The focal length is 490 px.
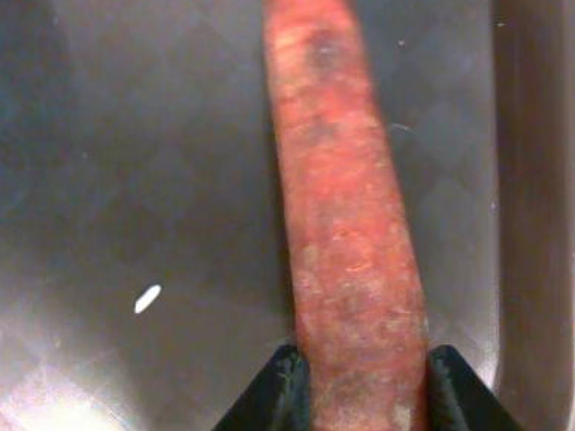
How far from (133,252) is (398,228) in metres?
0.056

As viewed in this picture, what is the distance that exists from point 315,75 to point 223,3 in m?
0.027

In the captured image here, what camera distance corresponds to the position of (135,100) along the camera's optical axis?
0.350 ft

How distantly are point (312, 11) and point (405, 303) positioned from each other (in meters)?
0.062

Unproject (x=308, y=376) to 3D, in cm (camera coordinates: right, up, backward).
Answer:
(0.4, -2.9, -8.9)

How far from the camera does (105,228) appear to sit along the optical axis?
0.108m

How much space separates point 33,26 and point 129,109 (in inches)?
0.97

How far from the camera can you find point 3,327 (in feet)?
0.357

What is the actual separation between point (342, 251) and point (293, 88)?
0.035 m

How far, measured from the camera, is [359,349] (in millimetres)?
86

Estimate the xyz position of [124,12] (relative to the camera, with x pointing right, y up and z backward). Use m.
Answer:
(-0.033, 0.042, -0.106)

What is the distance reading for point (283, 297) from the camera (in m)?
0.109

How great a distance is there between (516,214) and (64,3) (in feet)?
0.353

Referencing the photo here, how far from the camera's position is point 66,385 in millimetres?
110

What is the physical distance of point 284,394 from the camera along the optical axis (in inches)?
2.95

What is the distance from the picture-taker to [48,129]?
4.20 inches

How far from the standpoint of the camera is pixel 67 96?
0.106 meters

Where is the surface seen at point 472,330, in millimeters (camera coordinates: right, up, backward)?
(44, -27, -110)
